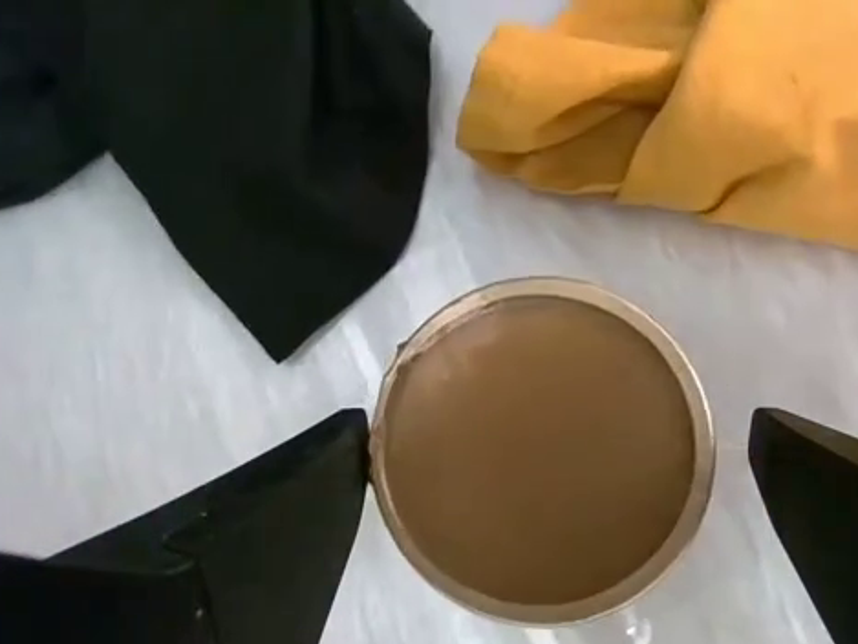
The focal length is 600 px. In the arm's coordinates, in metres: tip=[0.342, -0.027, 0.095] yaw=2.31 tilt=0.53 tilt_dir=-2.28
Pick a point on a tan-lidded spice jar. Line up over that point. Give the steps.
Tan-lidded spice jar: pixel (542, 449)
Going straight down, the gripper lands at: (566, 432)
Gap right in the image ≈ -0.004 m
Gap up in the image ≈ -0.003 m
Image right, in the arm's axes = (cos(yaw), sin(yaw)) = (cos(2.31), sin(2.31)) = (-0.674, 0.739)
Image up, in the arm's axes = (-sin(yaw), cos(yaw)) = (-0.739, -0.674)
Move = gap right × image right + gap up × image up = -0.004 × (-0.674, 0.739) + (-0.003) × (-0.739, -0.674) = (0.005, -0.001) m
Target = tip + move = (0.342, -0.027) + (0.005, -0.001) = (0.347, -0.028) m
Distance to move = √(0.005² + (-0.001)²) = 0.005 m
Already lined up (within 0.02 m)? 0.005 < 0.02, so yes
